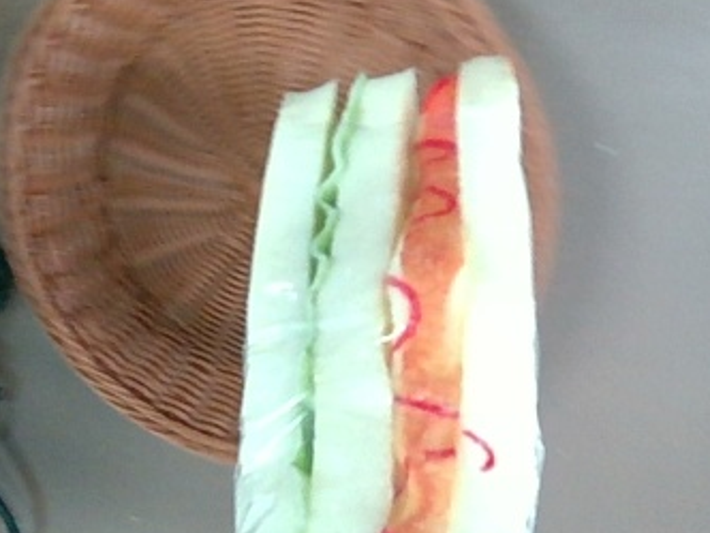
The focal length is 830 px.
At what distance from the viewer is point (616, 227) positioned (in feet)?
1.447

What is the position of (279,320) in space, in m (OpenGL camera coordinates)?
(-0.013, -0.009, -0.144)

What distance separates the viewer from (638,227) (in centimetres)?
43.8

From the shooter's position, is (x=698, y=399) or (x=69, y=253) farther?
(x=69, y=253)

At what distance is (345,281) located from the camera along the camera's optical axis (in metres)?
0.142

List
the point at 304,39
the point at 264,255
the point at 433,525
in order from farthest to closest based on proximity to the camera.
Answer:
the point at 304,39 > the point at 264,255 > the point at 433,525

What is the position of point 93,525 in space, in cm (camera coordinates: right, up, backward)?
(-17.4, -17.4, -57.2)

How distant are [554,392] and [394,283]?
0.359m

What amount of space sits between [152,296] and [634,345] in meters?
0.281

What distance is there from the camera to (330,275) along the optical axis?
143 millimetres

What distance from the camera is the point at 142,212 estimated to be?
494 millimetres

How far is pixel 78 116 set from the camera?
1.552 ft

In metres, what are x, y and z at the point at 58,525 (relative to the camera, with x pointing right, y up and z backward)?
(-0.199, -0.176, -0.579)

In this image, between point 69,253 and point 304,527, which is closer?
point 304,527

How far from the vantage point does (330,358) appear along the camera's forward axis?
5.33 inches

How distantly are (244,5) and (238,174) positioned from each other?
0.090 meters

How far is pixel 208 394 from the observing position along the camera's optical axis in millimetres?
489

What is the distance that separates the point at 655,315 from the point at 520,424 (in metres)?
0.350

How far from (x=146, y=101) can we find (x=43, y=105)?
0.171 ft

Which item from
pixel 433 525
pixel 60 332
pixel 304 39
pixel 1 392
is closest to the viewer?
pixel 433 525

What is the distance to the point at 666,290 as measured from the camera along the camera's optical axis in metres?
0.442

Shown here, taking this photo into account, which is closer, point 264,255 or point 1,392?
point 264,255

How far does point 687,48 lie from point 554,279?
140 millimetres
